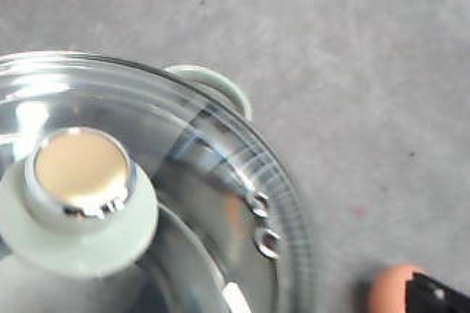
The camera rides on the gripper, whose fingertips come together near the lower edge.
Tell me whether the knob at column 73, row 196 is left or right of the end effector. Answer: Left.
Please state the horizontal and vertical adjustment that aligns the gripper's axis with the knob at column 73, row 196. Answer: It's 4.4 cm to the left and 3.4 cm down.
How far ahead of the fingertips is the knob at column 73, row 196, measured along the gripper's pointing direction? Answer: The knob at column 73, row 196 is 13.1 cm ahead.
